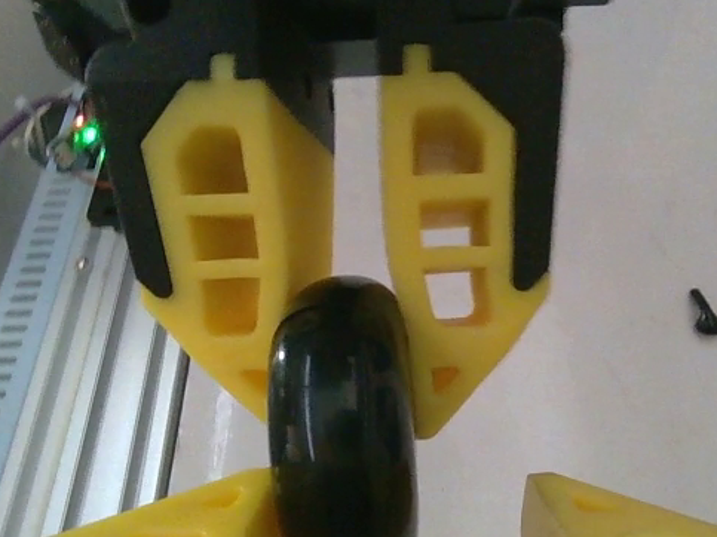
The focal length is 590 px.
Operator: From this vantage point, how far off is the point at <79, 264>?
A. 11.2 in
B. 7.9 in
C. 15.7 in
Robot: C. 15.7 in
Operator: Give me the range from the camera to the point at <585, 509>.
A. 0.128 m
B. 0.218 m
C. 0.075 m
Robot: C. 0.075 m
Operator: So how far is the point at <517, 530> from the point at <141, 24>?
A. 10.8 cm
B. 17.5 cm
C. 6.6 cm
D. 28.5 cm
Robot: D. 28.5 cm
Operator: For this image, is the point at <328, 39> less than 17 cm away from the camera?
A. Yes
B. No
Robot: A. Yes
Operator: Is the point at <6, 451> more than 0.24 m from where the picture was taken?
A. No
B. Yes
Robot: B. Yes
